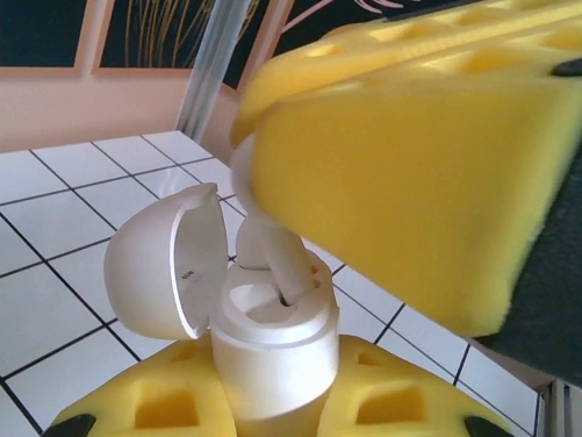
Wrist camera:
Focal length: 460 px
Need depth of the surface at x=286, y=62 from the camera. In m, please. 0.07 m
Based on this photo, what's the distance between the surface at x=227, y=427 and the surface at x=1, y=293 (m)? 0.43 m
Which would the camera see as farther away: the surface at x=344, y=342 or the surface at x=1, y=293? the surface at x=1, y=293
What is the depth value of the surface at x=576, y=427 (m)? 0.62 m
The surface at x=349, y=114 is it farther from camera than the surface at x=70, y=148? (yes/no) no
Find the distance between the surface at x=227, y=427 and the camera. In m, please. 0.06 m
How long would a straight line from the surface at x=286, y=62 to the surface at x=344, y=342 be (m)? 0.05 m
